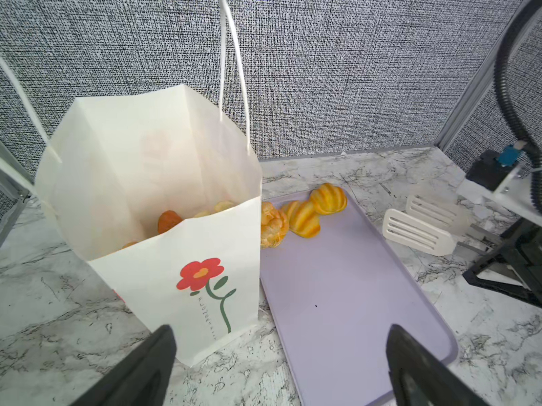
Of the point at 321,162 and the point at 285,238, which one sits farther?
the point at 321,162

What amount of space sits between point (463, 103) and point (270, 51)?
24.30 inches

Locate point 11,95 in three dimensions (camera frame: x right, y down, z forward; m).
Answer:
(-0.481, -0.186, 0.435)

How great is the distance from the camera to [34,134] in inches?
19.16

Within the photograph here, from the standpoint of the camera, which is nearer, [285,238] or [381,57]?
[285,238]

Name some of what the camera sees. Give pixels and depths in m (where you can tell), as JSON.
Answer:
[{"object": "orange-brown pastry", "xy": [169, 220]}, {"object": "paper bag", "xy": [172, 281], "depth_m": 0.168}]

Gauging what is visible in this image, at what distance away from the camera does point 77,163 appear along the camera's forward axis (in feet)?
0.70

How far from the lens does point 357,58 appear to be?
1.764 feet

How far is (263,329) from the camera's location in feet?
1.14

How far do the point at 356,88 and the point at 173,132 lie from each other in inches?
19.34

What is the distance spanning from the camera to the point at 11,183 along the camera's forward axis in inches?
19.78

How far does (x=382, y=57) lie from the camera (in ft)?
1.80

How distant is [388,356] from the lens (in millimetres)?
87

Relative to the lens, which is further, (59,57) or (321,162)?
(321,162)

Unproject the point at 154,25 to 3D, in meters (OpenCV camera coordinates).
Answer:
(-0.210, -0.299, 0.419)

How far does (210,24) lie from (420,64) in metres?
0.52

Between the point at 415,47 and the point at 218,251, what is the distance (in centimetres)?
66.7

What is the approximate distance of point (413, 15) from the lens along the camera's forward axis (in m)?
0.50
